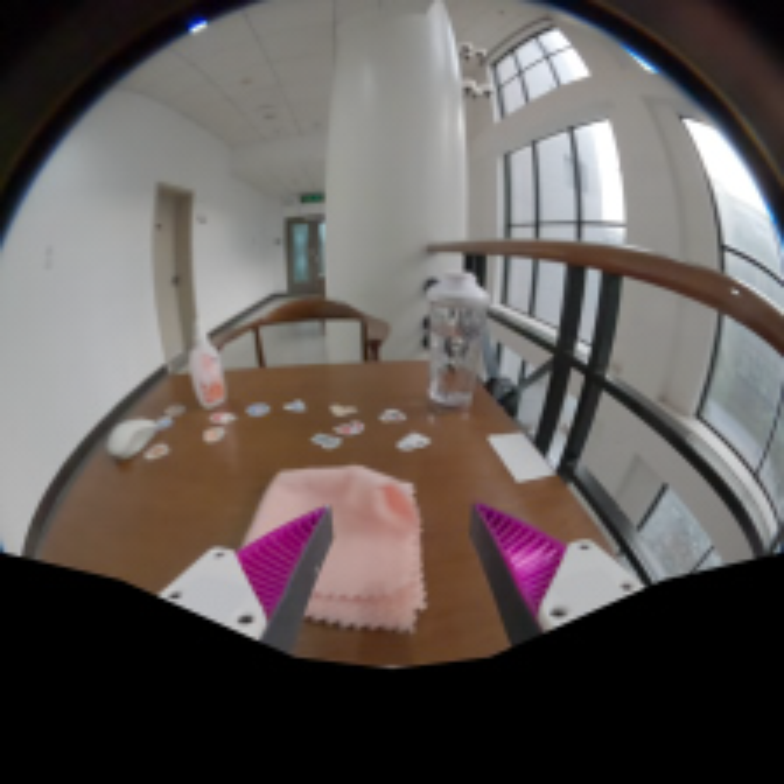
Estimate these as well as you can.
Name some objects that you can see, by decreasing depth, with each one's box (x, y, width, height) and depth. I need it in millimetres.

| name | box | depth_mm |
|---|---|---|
| wooden chair | [214, 298, 174, 70] | 1130 |
| clear plastic bottle | [189, 318, 39, 92] | 428 |
| small sticker | [396, 434, 34, 18] | 395 |
| clear plastic bottle | [427, 273, 63, 137] | 393 |
| small sticker | [312, 434, 31, 18] | 391 |
| white paper card | [490, 434, 63, 49] | 360 |
| pink cloth | [245, 466, 179, 164] | 204 |

